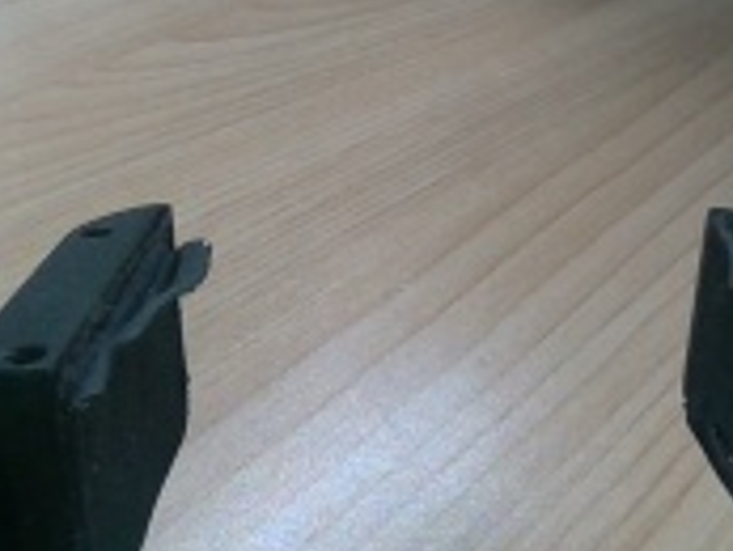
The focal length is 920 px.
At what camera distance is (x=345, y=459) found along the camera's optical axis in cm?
17.9

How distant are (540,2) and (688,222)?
0.329ft

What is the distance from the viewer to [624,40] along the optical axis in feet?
0.952

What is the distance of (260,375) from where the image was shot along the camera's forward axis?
0.189m

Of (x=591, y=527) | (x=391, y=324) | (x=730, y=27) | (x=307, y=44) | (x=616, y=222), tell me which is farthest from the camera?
(x=730, y=27)

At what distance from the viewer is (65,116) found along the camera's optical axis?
0.231 m

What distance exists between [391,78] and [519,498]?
13.0 cm

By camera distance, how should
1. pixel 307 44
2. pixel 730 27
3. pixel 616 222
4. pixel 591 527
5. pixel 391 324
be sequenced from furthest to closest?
pixel 730 27 → pixel 307 44 → pixel 616 222 → pixel 391 324 → pixel 591 527

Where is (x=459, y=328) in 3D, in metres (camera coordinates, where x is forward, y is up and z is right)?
(0.204, -0.012, 0.021)

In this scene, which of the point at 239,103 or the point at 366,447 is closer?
the point at 366,447

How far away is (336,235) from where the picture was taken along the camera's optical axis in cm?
21.7

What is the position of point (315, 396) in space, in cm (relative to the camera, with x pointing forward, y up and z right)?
(18.7, -2.5, -1.0)

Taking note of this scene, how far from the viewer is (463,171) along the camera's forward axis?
0.238 meters

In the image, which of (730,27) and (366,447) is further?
(730,27)

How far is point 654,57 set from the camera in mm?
286

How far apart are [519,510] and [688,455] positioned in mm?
41

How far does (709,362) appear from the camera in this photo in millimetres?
105

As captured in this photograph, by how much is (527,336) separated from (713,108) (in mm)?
115

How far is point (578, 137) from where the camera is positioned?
25.4 cm

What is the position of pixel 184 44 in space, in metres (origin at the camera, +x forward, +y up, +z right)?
(0.256, 0.064, -0.050)

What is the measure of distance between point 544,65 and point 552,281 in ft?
0.284

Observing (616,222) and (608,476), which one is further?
(616,222)

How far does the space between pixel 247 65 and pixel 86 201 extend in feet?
0.217
